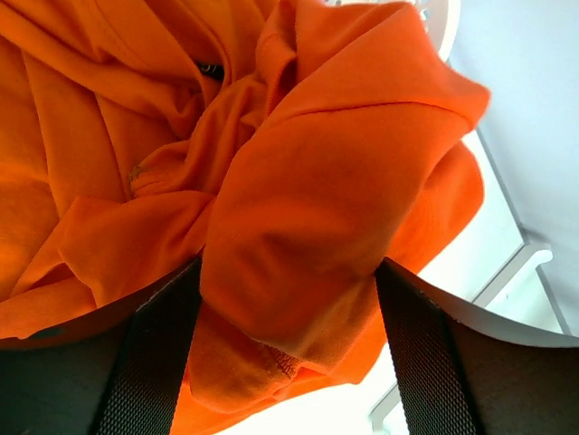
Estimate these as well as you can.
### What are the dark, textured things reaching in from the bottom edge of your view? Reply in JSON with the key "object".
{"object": "gripper fingers"}

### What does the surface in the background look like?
It is a plain, white or very pale surface.

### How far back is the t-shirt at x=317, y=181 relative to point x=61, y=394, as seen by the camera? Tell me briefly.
Just about 63mm.

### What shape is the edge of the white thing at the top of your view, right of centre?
Its visible edge is curved.

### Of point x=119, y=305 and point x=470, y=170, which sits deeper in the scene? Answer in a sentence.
Point x=470, y=170 is farther.

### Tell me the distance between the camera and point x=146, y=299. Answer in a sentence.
It's roughly 97mm from the lens.

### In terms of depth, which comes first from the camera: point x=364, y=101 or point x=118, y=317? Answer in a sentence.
Point x=118, y=317 sits closer.

